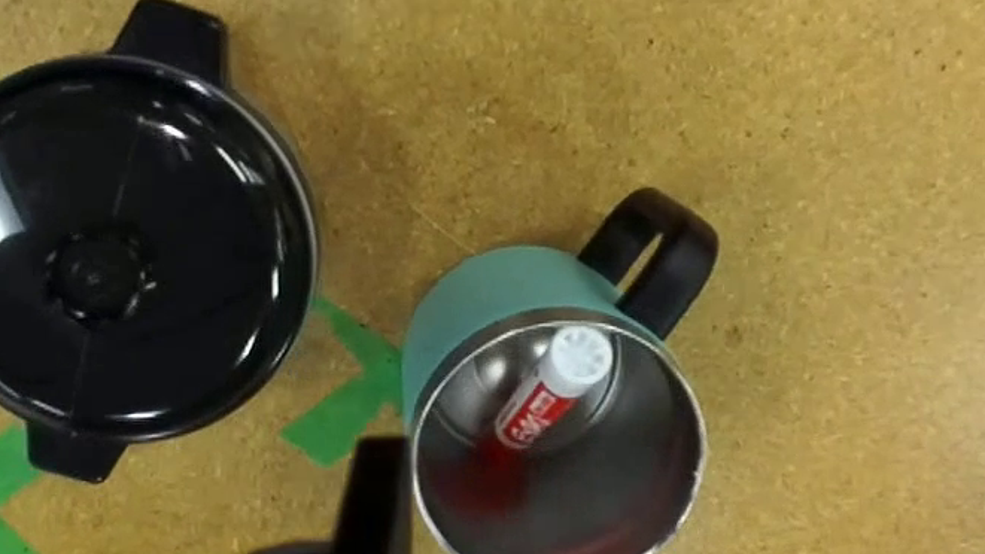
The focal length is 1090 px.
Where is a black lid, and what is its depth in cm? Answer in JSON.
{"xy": [115, 240], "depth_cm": 31.8}
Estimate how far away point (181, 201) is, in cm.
33.0
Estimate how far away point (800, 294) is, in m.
0.438
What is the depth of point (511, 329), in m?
0.311
